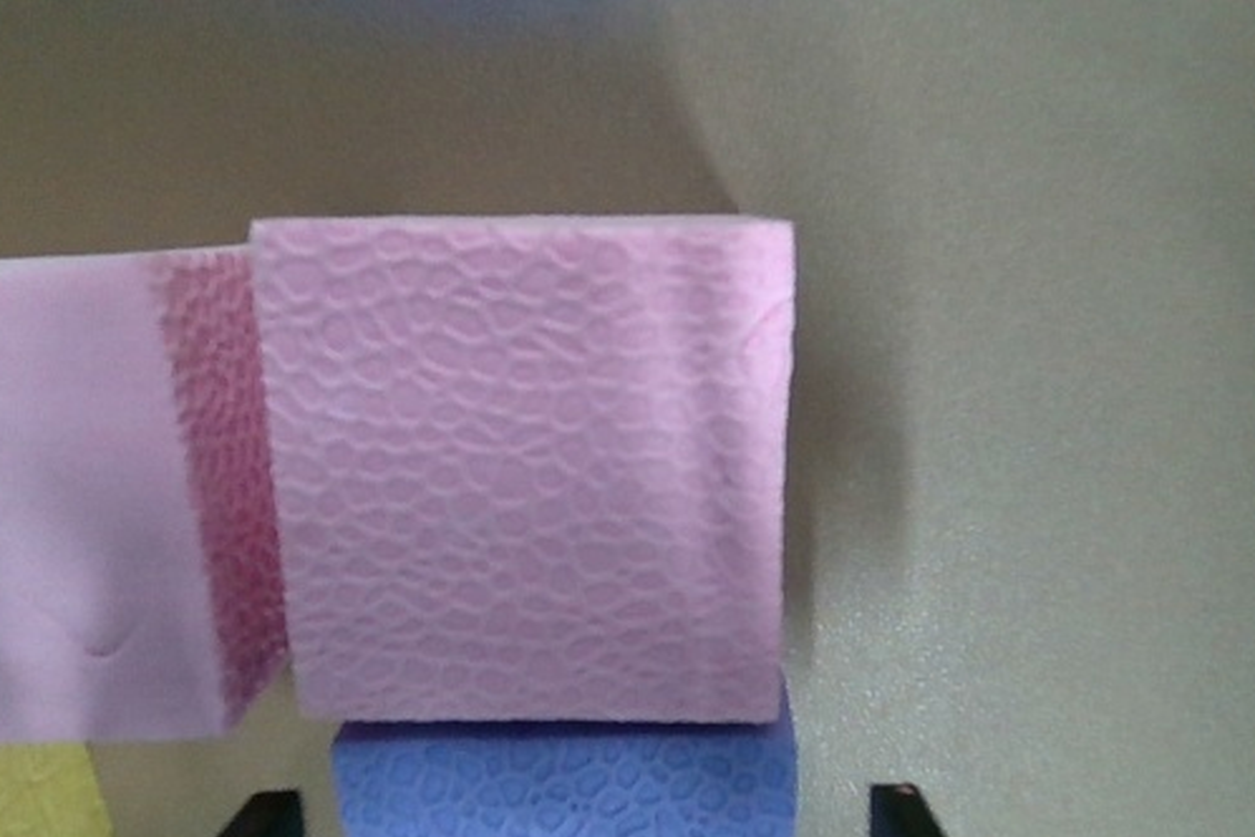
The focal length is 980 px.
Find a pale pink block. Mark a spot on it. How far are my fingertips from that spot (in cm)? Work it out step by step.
Where the fingertips would meet: at (589, 800), depth ~ 16.4 cm
Pale pink block: at (527, 414), depth ~ 10.9 cm
Ahead = object depth - fingertip depth = 10.9 - 16.4 = -5.5 cm
Right of the fingertips ~ -0.3 cm
Down from the fingertips ~ -6.3 cm
Straight-line distance = sqrt(ahead**2 + right**2 + down**2) = sqrt((-5.5)**2 + (-0.3)**2 + (-6.3)**2) = 8.4 cm
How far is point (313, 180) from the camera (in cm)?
16.4
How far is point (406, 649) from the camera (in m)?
0.116
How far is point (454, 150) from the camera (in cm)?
16.3
